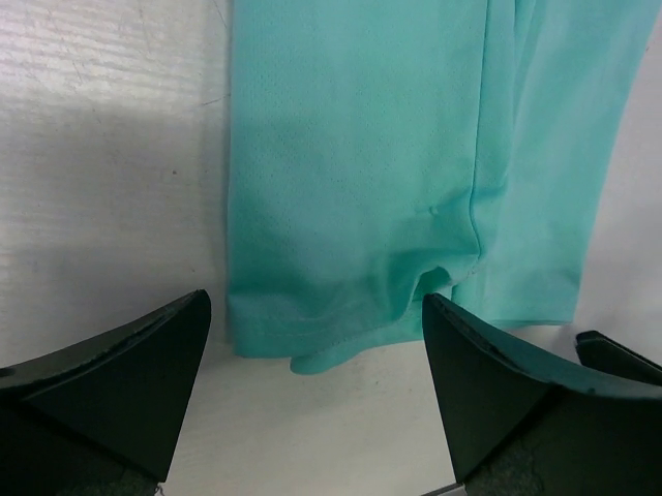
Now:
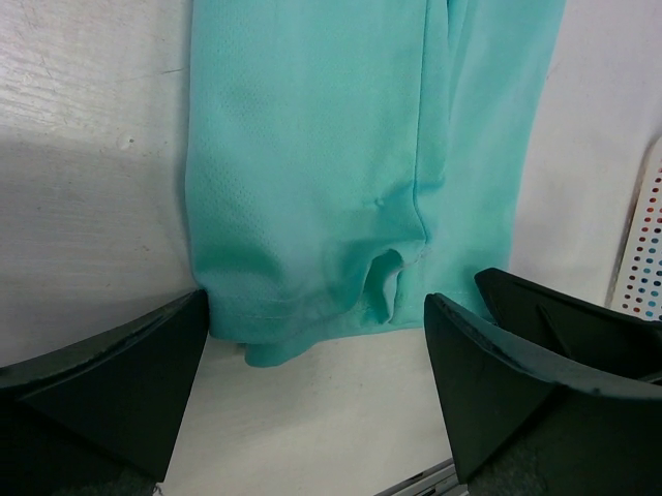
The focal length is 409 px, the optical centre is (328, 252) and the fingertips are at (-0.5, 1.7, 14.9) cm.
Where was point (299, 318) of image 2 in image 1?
[338, 331]
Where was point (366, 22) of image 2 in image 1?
[417, 25]
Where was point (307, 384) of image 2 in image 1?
[353, 389]
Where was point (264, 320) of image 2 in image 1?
[294, 337]
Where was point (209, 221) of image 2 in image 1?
[245, 248]
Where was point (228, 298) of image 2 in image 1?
[259, 318]
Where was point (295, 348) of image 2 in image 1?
[338, 357]
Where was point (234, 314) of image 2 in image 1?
[265, 334]
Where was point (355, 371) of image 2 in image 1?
[404, 377]
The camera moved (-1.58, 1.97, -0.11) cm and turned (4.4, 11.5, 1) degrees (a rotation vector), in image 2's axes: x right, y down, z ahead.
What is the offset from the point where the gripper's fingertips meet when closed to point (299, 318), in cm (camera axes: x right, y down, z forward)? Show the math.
In image 1: (338, 331)
Lens distortion: small
With the camera's turn undone = (338, 331) rotated by (-4.4, -11.5, -1) degrees = (256, 366)
Parallax in y = 366 - 318 = 48 px
Pixels from centre = 366 - 252 = 114 px
Depth = (focal length * move down - pixels from centre * move ahead) / parallax = (409 * 1.97 - 114 * (-0.11)) / 48 = (805.73 - (-12.54)) / 48 = 818.27 / 48 = 17.0 cm
Right of the camera = (x - centre x) * depth / focal length = (299 - 328) * 17.0 / 409 = -1.2 cm
Down from the camera = (y - centre y) * depth / focal length = (318 - 252) * 17.0 / 409 = 2.7 cm
Offset = (right, down, depth) - fingertips = (-1.2, 2.7, 17.0) - (-0.5, 1.7, 14.9) = (-0.7, 1.0, 2.1) cm
Between the fingers? no
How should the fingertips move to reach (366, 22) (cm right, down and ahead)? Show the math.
In image 1: (417, 25)
Lens distortion: small
With the camera's turn undone = (417, 25) rotated by (-4.4, -11.5, -1) degrees = (328, 68)
Parallax in y = 68 - 22 = 46 px
Pixels from centre = 68 - 252 = -184 px
Depth = (focal length * move down - pixels from centre * move ahead) / parallax = (409 * 1.97 - (-184) * (-0.11)) / 46 = (805.73 - 20.24) / 46 = 785.49 / 46 = 17.1 cm
Right of the camera ≈ 1.6 cm
Down from the camera ≈ -9.8 cm
Offset = (right, down, depth) - fingertips = (1.6, -9.8, 17.1) - (-0.5, 1.7, 14.9) = (2.1, -11.5, 2.2) cm
Between the fingers? no
